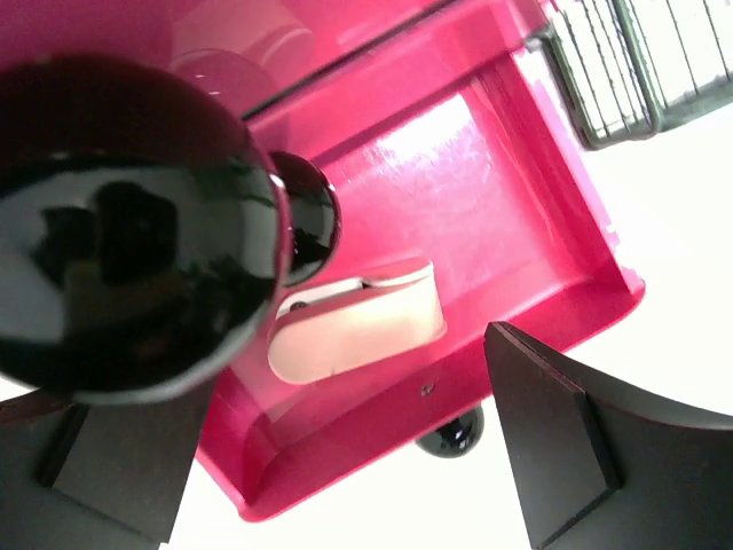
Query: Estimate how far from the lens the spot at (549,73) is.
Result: About 17.7 cm from the camera.
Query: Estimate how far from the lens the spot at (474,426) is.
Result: About 17.0 cm from the camera.
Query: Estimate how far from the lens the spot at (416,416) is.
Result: About 16.3 cm from the camera.
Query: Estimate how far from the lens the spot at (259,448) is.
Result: About 19.1 cm from the camera.
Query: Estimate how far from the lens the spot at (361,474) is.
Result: About 20.5 cm from the camera.
